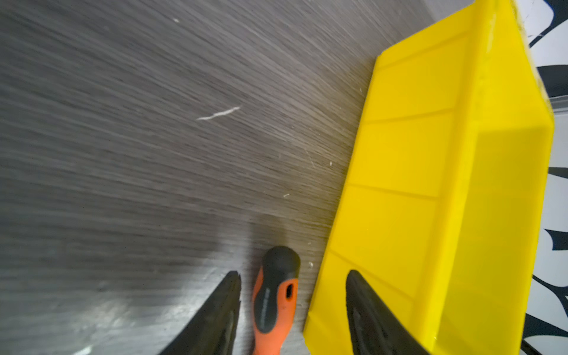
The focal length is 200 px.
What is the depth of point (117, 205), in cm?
8.7
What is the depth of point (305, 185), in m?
0.137
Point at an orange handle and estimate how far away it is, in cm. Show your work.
Position in the image: (275, 295)
Opposite edges: (252, 298), (296, 303)
Size in pixels = sqrt((296 - 252)^2 + (303 - 298)^2) = 44 px
Actual size: about 2.4 cm
Depth = focal length * actual size / size in pixels = 200 * 2.4 / 44 = 10.9 cm
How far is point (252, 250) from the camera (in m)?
0.120
